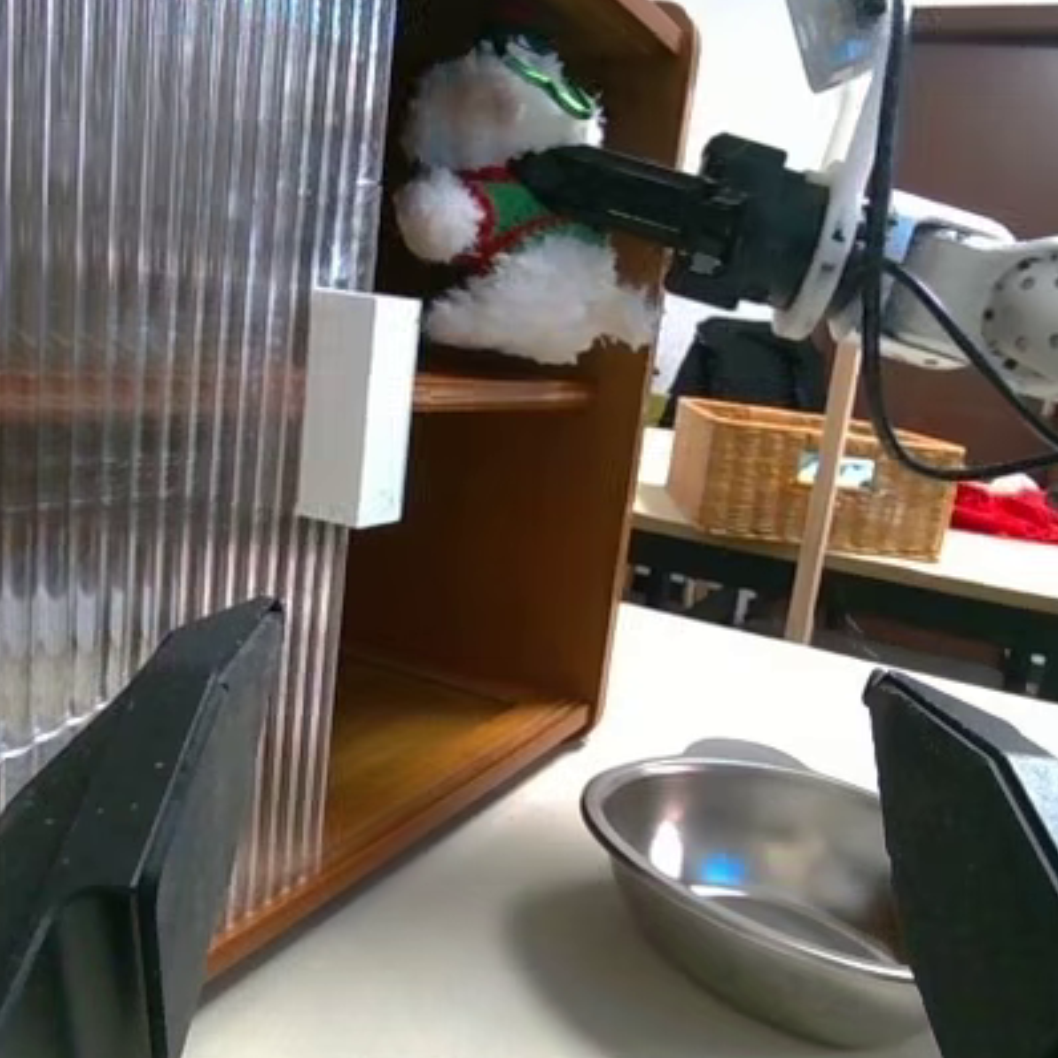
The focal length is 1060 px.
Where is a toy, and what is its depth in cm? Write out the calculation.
Position in the image: (543, 296)
Edges: (467, 55), (551, 363)
Size in the image = √((551 - 467)² + (363 - 55)²) = 319 px
Real size ≈ 11.6 cm
Distance = focal length × real size / size in the image = 1060 × 11.6 / 319 = 38.5 cm
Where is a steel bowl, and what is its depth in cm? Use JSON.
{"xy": [748, 865], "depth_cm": 39.6}
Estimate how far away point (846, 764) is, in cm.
54.0
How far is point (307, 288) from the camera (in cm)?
26.6
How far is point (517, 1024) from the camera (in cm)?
31.3
